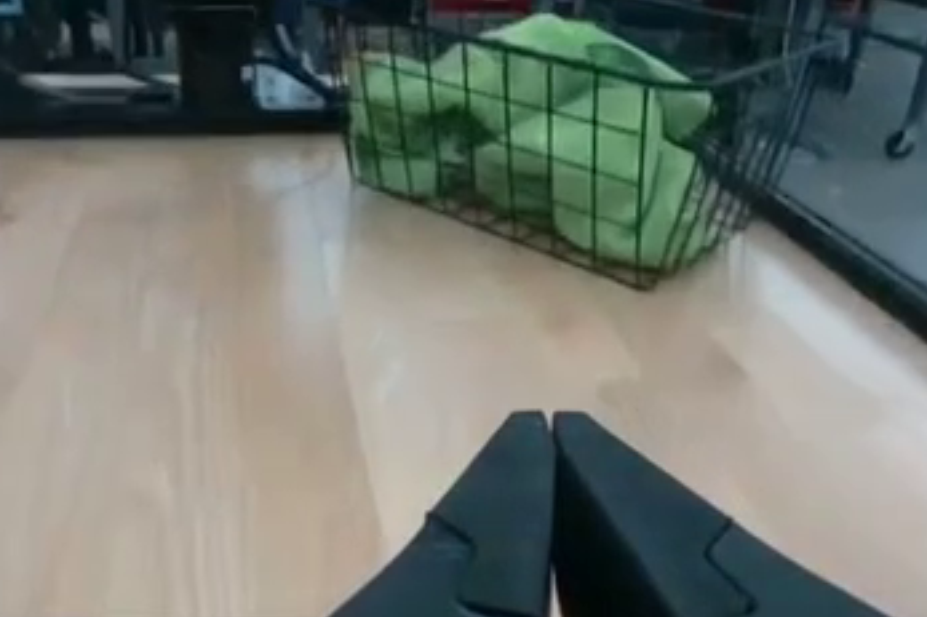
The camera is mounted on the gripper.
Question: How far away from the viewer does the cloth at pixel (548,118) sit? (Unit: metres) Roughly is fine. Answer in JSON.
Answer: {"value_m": 0.47}

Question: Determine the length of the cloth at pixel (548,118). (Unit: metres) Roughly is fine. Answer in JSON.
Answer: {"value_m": 0.22}

